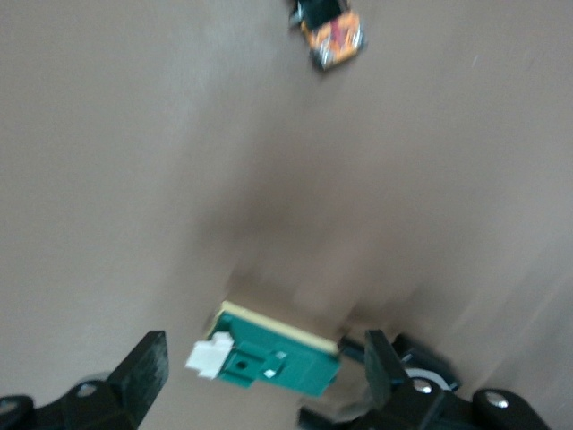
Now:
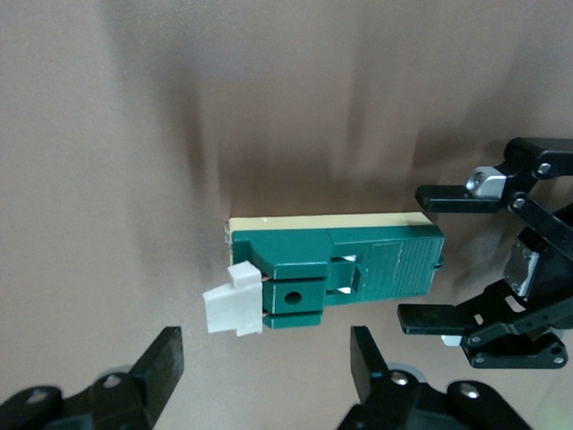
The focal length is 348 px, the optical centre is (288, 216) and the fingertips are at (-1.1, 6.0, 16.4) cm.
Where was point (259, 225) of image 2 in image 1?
[239, 312]
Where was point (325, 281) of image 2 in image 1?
[263, 363]
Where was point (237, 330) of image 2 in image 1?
[201, 371]
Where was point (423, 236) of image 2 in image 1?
[329, 360]
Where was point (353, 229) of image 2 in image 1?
[291, 338]
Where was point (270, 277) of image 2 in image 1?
[235, 347]
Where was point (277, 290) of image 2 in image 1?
[235, 357]
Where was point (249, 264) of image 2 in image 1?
[228, 335]
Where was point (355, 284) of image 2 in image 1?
[279, 372]
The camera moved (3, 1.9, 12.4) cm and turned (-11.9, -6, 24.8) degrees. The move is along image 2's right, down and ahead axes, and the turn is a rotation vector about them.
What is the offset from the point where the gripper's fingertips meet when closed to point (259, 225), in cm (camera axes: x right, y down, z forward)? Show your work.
Same point in image 1: (239, 312)
Lens distortion: small
With the camera's turn undone = (239, 312) rotated by (11.9, 6, -24.8) degrees = (304, 243)
Shift in x = 304 − 259 = 45 px
Pixels from centre = 304 − 288 = 16 px
Depth = (focal length × move right − pixels from centre × move ahead) ÷ shift = (348 × 3 − 16 × 12.4) ÷ 45 = (1044 − 198.4) ÷ 45 = 845.6 ÷ 45 = 18.8 cm
Right of the camera = (x − centre x) × depth ÷ focal length = (259 − 288) × 18.8 ÷ 348 = -1.6 cm
Down from the camera = (y − centre y) × depth ÷ focal length = (225 − 216) × 18.8 ÷ 348 = 0.5 cm
Offset = (right, down, depth) − fingertips = (-1.6, 0.5, 18.8) − (-1.1, 6.0, 16.4) = (-0.5, -5.5, 2.4) cm
Between the fingers? no
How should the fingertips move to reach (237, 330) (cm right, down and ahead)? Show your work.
Same point in image 1: (201, 371)
Lens distortion: small
With the camera's turn undone = (201, 371) rotated by (11.9, 6, -24.8) degrees = (295, 304)
Shift in x = 295 − 237 = 58 px
Pixels from centre = 295 − 288 = 7 px
Depth = (focal length × move right − pixels from centre × move ahead) ÷ shift = (348 × 3 − 7 × 12.4) ÷ 58 = (1044 − 86.8) ÷ 58 = 957.2 ÷ 58 = 16.5 cm
Right of the camera = (x − centre x) × depth ÷ focal length = (237 − 288) × 16.5 ÷ 348 = -2.4 cm
Down from the camera = (y − centre y) × depth ÷ focal length = (330 − 216) × 16.5 ÷ 348 = 5.4 cm
Offset = (right, down, depth) − fingertips = (-2.4, 5.4, 16.5) − (-1.1, 6.0, 16.4) = (-1.3, -0.6, 0.1) cm
Between the fingers? yes
